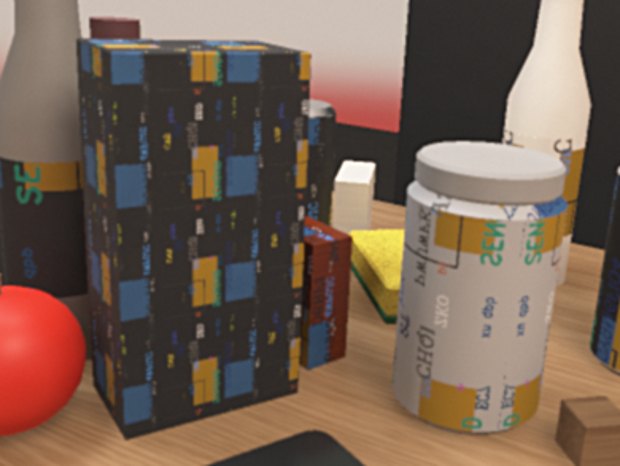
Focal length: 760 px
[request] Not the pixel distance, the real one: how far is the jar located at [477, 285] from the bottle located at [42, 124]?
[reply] About 0.230 meters
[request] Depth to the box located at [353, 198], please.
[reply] About 0.608 meters
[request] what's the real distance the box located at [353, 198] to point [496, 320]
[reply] About 0.273 meters
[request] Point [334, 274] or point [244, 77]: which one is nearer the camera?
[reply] Point [244, 77]
